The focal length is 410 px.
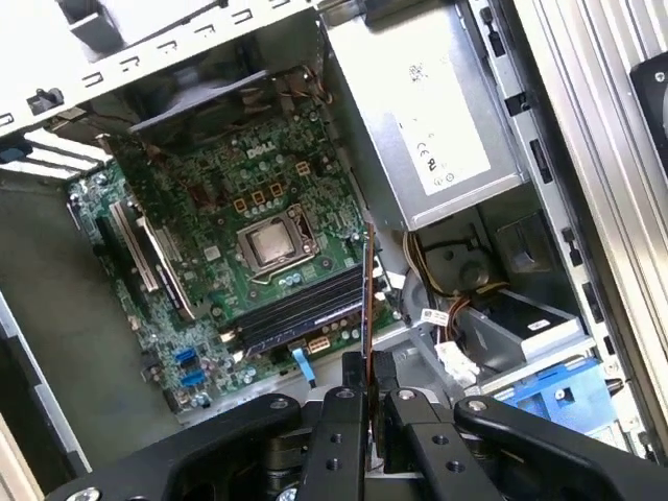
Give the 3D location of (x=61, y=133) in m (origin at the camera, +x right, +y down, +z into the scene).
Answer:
(-0.184, -0.082, 0.274)

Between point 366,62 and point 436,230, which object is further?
point 436,230

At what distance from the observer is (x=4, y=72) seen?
378 mm

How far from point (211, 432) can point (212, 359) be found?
0.32 meters

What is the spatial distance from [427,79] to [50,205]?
32.9 centimetres

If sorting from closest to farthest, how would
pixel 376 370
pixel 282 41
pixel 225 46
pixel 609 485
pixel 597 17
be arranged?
1. pixel 609 485
2. pixel 376 370
3. pixel 225 46
4. pixel 282 41
5. pixel 597 17

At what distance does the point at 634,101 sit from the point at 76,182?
54.0cm

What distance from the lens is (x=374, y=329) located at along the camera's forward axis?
403 mm

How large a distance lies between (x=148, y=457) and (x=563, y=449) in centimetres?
8.7

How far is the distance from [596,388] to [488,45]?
8.49 inches

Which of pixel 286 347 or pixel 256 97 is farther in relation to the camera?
pixel 286 347

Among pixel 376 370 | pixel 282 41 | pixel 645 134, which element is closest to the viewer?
pixel 376 370

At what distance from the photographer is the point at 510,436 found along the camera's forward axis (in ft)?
0.32

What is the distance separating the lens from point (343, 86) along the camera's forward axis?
0.846ft

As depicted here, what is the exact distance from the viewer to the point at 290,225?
15.18 inches

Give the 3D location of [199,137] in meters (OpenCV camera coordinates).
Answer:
(-0.101, -0.089, 0.309)

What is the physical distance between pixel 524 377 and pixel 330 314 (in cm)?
17.5

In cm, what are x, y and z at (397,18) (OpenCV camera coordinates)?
(3.7, -13.9, 24.0)

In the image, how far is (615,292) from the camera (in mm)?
242

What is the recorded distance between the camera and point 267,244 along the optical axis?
1.267 ft

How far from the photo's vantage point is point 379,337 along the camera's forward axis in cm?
40.9

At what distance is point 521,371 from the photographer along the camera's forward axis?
25.3 centimetres

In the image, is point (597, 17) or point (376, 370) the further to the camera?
point (597, 17)
